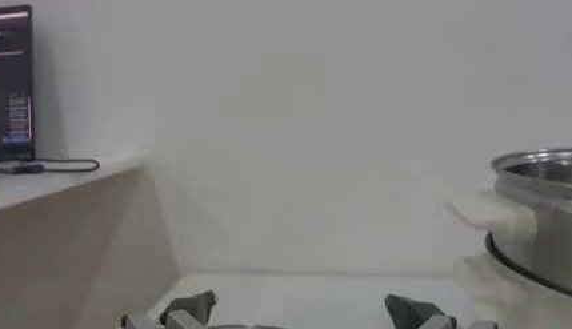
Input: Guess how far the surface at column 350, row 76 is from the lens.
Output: 26.5 in
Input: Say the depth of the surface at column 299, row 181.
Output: 27.2 in
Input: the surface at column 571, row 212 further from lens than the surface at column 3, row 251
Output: No
